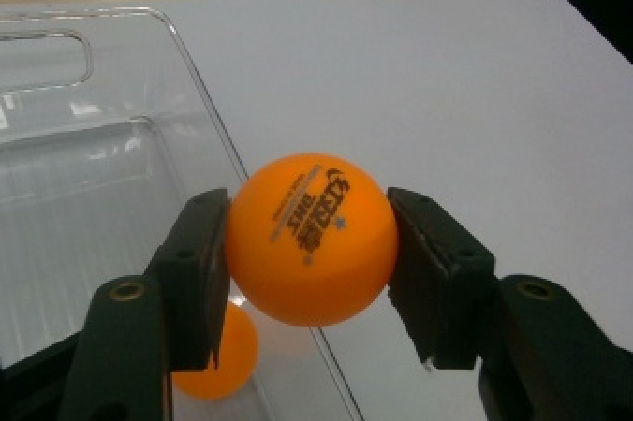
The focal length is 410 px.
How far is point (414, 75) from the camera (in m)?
0.351
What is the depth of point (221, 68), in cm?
29.0
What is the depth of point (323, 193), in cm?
7.3
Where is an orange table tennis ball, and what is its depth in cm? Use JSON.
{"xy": [309, 244], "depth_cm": 7.2}
